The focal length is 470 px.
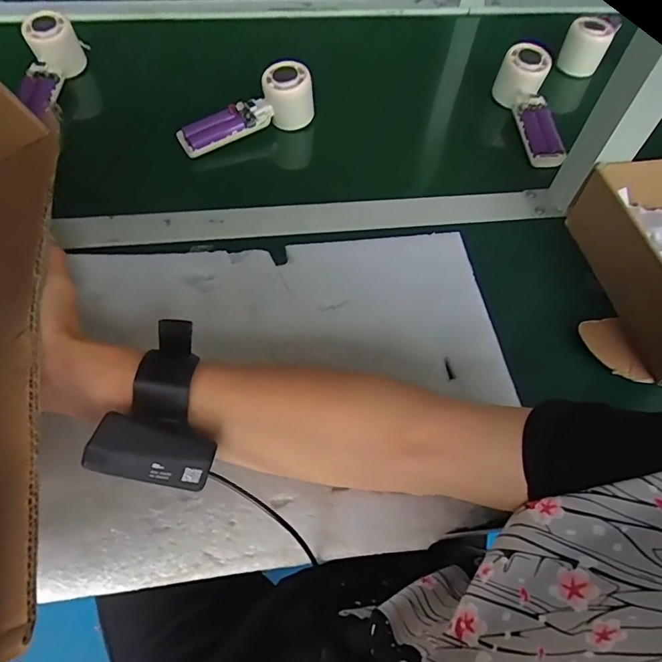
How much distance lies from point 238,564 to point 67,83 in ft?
2.053

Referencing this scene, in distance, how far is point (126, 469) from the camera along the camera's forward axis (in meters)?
0.279

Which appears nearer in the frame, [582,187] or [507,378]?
[507,378]

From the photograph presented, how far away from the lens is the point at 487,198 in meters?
0.516

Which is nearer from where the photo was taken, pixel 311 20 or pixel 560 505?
pixel 560 505

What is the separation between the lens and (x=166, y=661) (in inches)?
16.94

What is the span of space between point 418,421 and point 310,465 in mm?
77

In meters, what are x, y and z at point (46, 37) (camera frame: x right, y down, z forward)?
(-0.342, -0.353, 0.571)

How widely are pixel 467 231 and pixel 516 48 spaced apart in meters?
0.268

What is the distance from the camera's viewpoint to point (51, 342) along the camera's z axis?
306 mm

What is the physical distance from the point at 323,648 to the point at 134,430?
210mm

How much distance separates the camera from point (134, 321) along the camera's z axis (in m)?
0.411

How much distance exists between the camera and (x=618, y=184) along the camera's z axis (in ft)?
1.551

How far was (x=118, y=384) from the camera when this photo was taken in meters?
0.310

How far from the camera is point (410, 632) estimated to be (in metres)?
0.305

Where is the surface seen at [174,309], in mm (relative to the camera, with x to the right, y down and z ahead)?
(-139, -19, 424)

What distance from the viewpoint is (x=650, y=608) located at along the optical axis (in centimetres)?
19.5

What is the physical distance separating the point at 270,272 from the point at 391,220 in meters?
0.144

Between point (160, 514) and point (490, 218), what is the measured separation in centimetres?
42.0

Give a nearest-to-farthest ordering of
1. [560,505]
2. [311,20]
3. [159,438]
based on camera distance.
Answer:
[560,505]
[159,438]
[311,20]

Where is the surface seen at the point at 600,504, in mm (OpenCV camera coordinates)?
(128, 82, 226)

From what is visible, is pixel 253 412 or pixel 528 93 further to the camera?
pixel 528 93

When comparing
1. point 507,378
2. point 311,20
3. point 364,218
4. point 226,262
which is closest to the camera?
point 507,378
